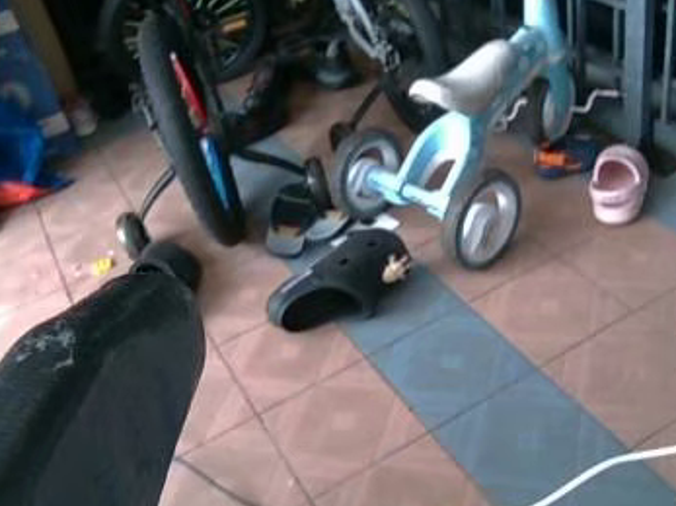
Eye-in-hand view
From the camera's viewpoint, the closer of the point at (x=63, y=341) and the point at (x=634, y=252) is the point at (x=63, y=341).
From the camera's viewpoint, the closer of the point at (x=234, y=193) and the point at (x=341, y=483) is the point at (x=341, y=483).
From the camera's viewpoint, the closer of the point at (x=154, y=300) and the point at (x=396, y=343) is the point at (x=154, y=300).
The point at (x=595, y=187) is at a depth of 1.40 m.
